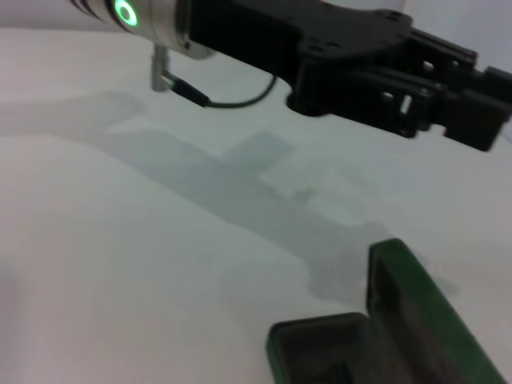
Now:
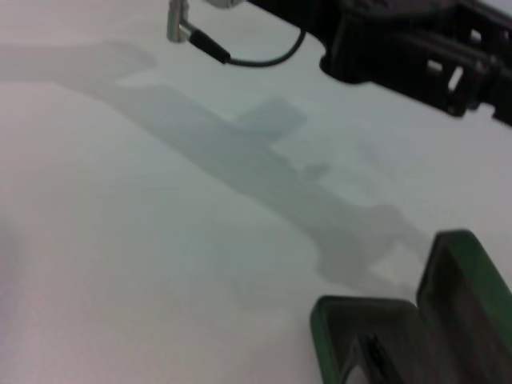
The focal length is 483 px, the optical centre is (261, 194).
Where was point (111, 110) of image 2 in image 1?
[106, 156]
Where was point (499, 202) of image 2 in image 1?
[482, 211]
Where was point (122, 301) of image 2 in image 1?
[124, 332]
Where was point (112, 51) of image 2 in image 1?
[105, 103]
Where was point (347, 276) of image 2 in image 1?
[338, 292]
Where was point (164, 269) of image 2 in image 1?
[162, 299]
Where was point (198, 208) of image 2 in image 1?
[192, 240]
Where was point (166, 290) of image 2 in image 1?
[165, 319]
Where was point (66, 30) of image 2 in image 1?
[61, 87]
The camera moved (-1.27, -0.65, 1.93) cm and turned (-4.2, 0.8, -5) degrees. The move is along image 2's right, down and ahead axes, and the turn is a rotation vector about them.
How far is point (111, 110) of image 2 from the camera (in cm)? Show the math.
Same point in image 1: (106, 156)
Lens distortion: small
Without the rotation = (106, 156) rotated by (4.2, -0.8, 5) degrees = (103, 106)
Shift in x = 103 - 111 = -8 px, too small to triangulate
Estimated depth ~ 37.3 cm
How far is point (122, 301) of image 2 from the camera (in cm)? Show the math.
Same point in image 1: (124, 332)
Lens distortion: small
Without the rotation = (124, 332) rotated by (4.2, -0.8, 5) degrees = (109, 282)
Shift in y = 282 - 301 = -19 px
Pixels from centre = 282 - 194 = 88 px
Depth = (focal length * move down - pixels from centre * move ahead) / shift = (483 * (-0.65) - 88 * 1.93) / (-19) = (-313.95 - 169.84) / (-19) = -483.79 / (-19) = 25.5 cm
